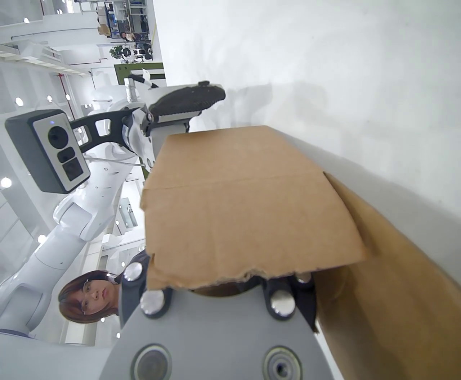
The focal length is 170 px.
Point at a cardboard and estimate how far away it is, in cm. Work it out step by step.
Pixel: (234, 205)
Edges: (145, 216), (337, 193)
Span in pixels = √((337 - 145)² + (216 - 193)²) = 193 px
True span ≈ 7.6 cm
Distance = focal length · true span / span in pixels = 170 · 7.6 / 193 = 6.7 cm
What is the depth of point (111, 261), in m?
4.622
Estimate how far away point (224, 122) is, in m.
0.209
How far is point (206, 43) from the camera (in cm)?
19.3
